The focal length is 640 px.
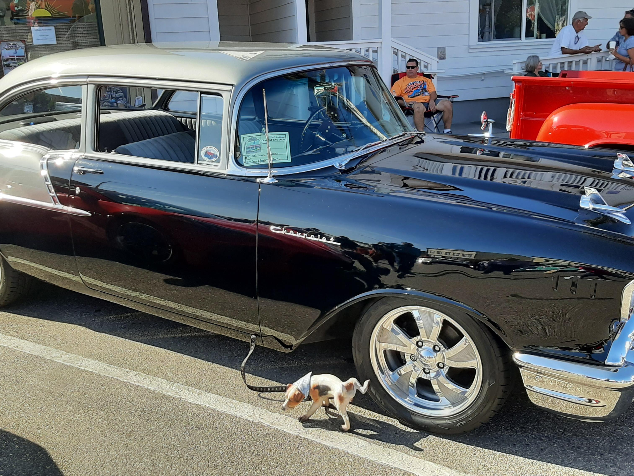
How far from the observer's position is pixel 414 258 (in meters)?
2.76

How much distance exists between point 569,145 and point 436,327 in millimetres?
1857

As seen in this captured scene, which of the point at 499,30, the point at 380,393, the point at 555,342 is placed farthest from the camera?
the point at 499,30

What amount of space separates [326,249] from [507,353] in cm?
91

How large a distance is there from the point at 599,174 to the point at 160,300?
2.48 metres

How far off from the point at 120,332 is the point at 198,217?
1.31m

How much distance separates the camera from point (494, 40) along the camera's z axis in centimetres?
1232

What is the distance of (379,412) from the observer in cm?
317

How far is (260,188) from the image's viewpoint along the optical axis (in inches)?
124

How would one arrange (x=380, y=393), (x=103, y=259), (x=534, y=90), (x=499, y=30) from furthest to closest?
(x=499, y=30), (x=534, y=90), (x=103, y=259), (x=380, y=393)

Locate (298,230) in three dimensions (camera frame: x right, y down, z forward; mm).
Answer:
(-86, -35, 2999)

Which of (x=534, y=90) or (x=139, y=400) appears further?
(x=534, y=90)

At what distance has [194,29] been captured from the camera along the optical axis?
962cm

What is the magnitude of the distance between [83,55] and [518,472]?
10.8ft

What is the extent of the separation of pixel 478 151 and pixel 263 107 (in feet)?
4.42

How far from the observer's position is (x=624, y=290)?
97.2 inches

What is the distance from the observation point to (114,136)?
3896 millimetres

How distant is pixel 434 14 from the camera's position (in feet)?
38.2

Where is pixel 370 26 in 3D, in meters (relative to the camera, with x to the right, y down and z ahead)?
(0.94, -3.66, 11.16)

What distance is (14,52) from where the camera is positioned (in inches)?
364

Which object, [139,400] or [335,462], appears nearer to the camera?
[335,462]

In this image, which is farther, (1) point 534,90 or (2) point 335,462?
(1) point 534,90

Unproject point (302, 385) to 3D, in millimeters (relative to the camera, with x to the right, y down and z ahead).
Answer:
(-67, 698, 3042)
